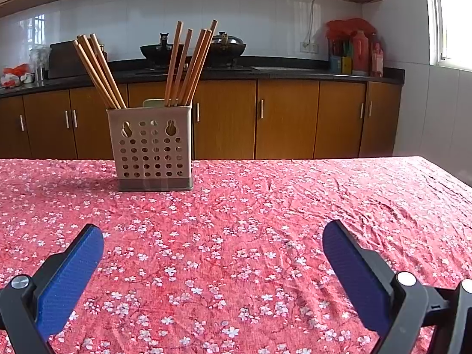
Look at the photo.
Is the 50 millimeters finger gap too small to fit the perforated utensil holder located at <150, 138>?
Yes
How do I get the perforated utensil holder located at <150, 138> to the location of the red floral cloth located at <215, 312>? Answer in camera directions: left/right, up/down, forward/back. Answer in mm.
Right 97 millimeters, then down 164 millimeters, then back 191 millimeters
